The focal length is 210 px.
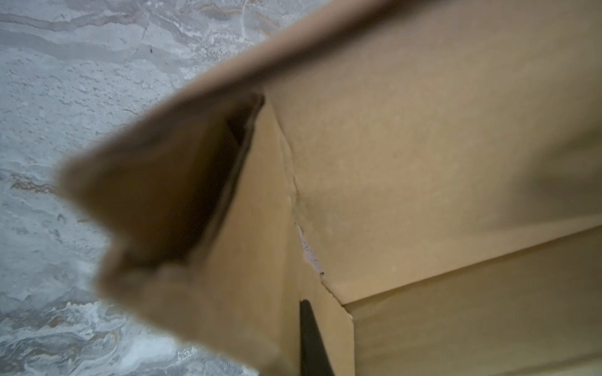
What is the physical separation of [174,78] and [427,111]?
0.578 feet

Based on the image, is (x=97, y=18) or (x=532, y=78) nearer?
(x=532, y=78)

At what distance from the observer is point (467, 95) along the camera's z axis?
0.066 metres

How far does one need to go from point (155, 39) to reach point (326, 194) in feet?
0.603

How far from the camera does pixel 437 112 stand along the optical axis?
0.068 m

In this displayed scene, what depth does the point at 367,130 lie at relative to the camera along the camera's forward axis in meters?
0.070

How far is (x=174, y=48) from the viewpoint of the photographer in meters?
0.166

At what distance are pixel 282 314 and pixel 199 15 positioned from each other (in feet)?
0.702

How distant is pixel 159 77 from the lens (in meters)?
0.162

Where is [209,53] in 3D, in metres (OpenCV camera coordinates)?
(-0.068, -0.105, 0.168)

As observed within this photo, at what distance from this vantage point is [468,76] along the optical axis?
62mm

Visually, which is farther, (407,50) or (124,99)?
(124,99)

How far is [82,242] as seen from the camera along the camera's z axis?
0.144 metres

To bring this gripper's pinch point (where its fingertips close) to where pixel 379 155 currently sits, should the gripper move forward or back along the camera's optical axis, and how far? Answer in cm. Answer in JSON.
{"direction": "back", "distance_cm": 1.7}

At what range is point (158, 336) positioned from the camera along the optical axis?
0.142 meters

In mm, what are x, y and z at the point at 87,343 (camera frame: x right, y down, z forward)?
(-136, 92, 137)

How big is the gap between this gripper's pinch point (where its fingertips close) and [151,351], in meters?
0.115

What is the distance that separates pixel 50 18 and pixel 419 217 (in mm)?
285

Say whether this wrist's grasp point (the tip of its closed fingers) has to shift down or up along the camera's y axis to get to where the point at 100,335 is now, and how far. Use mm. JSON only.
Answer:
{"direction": "down", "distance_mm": 36}

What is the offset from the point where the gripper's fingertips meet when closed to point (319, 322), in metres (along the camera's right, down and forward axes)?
(0.013, 0.008, 0.009)

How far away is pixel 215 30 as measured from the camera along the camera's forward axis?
0.171 metres

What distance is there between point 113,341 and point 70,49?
19.9 cm

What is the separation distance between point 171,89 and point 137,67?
30 millimetres

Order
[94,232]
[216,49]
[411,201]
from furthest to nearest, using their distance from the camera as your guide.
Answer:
[216,49], [94,232], [411,201]

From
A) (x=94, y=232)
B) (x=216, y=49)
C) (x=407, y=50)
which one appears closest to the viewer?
(x=407, y=50)

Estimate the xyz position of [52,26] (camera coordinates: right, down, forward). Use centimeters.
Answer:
(-18.2, -11.8, 15.8)
